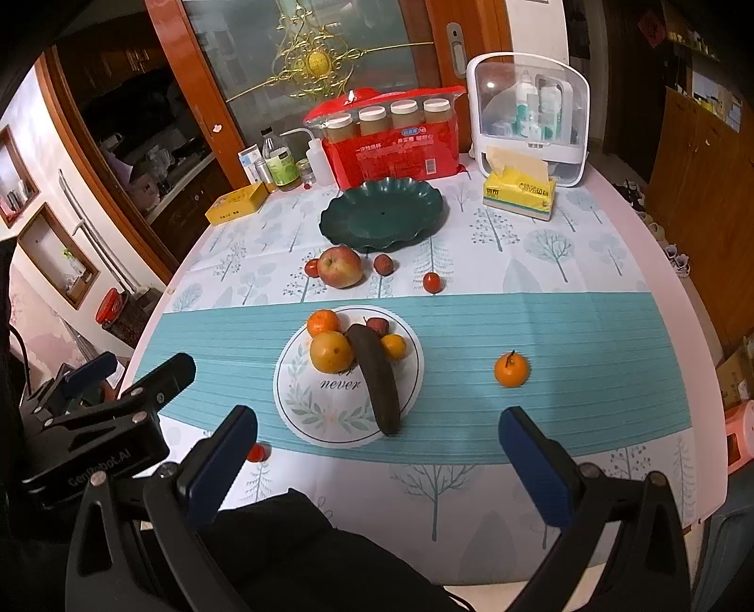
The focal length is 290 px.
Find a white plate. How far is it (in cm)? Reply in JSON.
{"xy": [325, 408], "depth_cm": 34.5}
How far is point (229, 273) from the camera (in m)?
0.566
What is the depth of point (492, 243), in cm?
44.6
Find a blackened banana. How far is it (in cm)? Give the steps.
Pixel: (365, 342)
Opposite edges: (358, 323), (397, 431)
Apparent size = sqrt((397 - 358)**2 + (431 - 323)**2) = 115 px
True size ~ 13.7 cm
Depth = focal length * true size / apparent size = 290 * 13.7 / 115 = 34.5 cm
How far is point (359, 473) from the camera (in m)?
0.291
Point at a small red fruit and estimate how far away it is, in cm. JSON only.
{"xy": [433, 283], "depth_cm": 39.6}
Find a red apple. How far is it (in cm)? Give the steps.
Pixel: (339, 266)
Opposite edges: (317, 266), (361, 266)
Apparent size = 361 - 317 = 44 px
True size ~ 6.7 cm
Depth = focal length * true size / apparent size = 290 * 6.7 / 44 = 44.2 cm
